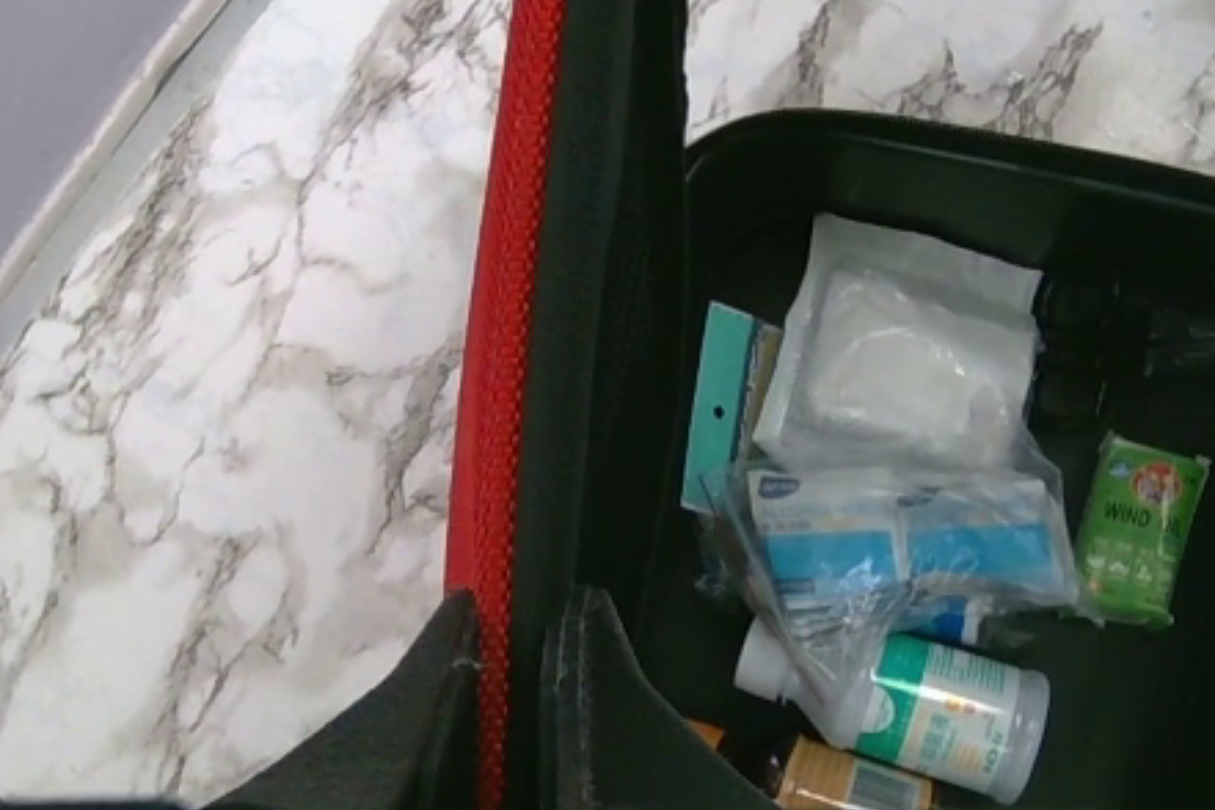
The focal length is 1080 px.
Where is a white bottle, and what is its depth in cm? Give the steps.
Position in the image: (949, 714)
Edges: (746, 646), (1041, 745)
Apparent size = √((1041 − 746)² + (745 − 646)²) = 311 px
Real size ≈ 9.9 cm
Depth = focal length × real size ÷ apparent size = 1080 × 9.9 ÷ 311 = 34.4 cm
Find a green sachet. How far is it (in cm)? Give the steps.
Position in the image: (1147, 489)
Edges: (1116, 617), (1156, 451)
Apparent size = √((1156 − 1116)² + (617 − 451)²) = 171 px
Real size ≈ 5.8 cm
Depth = focal length × real size ÷ apparent size = 1080 × 5.8 ÷ 171 = 36.6 cm
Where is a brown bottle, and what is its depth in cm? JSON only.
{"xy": [808, 778], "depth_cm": 36.1}
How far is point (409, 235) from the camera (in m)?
0.482
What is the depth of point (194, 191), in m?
0.514
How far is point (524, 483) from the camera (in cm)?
12.0
